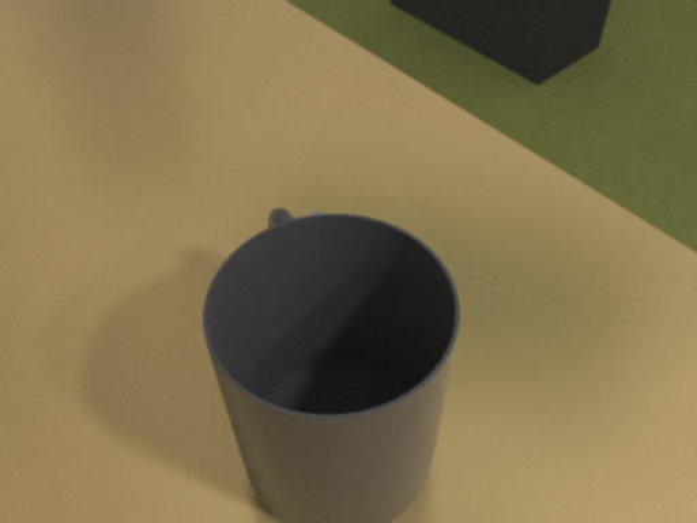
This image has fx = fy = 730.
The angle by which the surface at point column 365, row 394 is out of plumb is 90°.
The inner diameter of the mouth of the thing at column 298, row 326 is 9 cm.
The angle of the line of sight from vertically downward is 41°.
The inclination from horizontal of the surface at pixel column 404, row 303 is 89°.
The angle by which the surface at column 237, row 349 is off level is 89°.
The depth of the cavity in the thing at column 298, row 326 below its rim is 11 cm.
